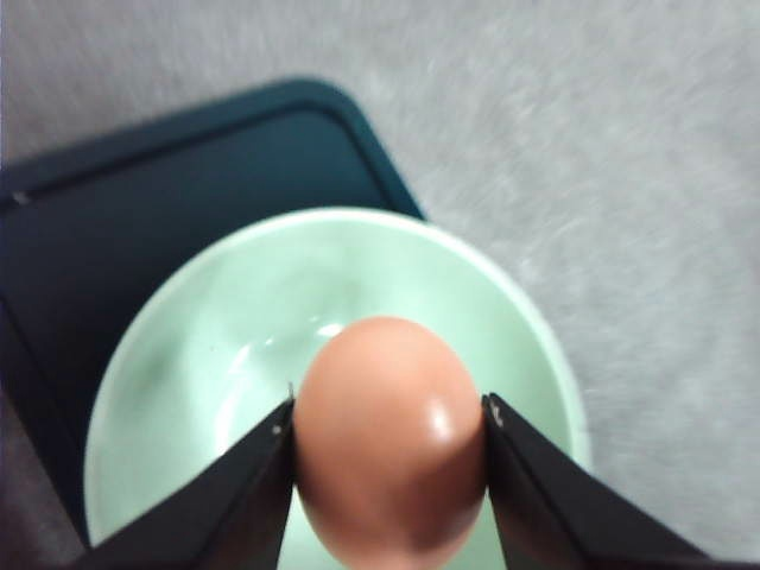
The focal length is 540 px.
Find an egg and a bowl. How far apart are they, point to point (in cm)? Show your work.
Egg: pixel (388, 428), depth ≈ 9.9 cm
Bowl: pixel (211, 353), depth ≈ 16.9 cm
Offset across the image ≈ 5.6 cm
Depth offset = 16.9 - 9.9 = 7.0 cm
Distance = √(offset across the image² + depth offset²) = √(5.6² + 7.0²) = 9.0 cm
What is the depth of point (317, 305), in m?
0.190
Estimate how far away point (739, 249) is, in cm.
30.7
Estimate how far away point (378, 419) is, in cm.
10.0
